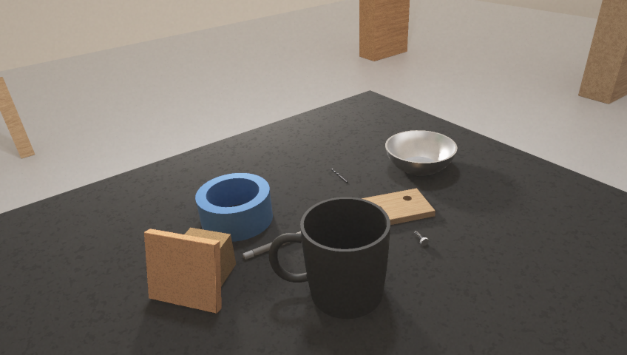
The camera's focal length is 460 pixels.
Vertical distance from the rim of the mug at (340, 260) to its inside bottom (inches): 4
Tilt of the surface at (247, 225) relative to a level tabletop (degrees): 90
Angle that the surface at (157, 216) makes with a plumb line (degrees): 90
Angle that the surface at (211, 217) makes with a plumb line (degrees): 0
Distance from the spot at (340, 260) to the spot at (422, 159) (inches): 15
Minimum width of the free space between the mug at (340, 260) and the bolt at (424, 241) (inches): 3
